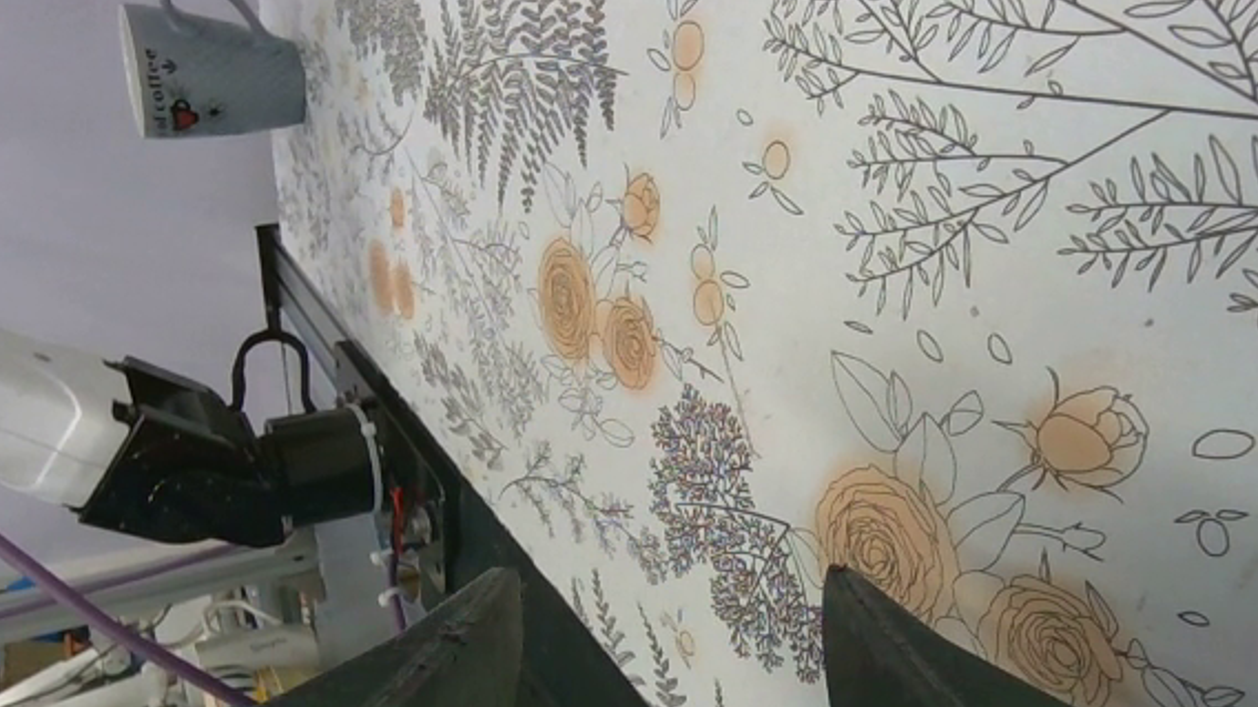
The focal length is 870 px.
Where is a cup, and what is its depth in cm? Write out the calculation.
Pixel: (202, 76)
Opposite edges: (127, 62), (283, 39)
Apparent span = √((283 - 127)² + (62 - 39)²) = 158 px
Real span ≈ 8.5 cm
Depth = focal length · real span / apparent span = 870 · 8.5 / 158 = 46.8 cm
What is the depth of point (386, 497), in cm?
48.7
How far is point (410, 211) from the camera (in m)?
0.396
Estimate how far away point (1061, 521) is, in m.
0.147
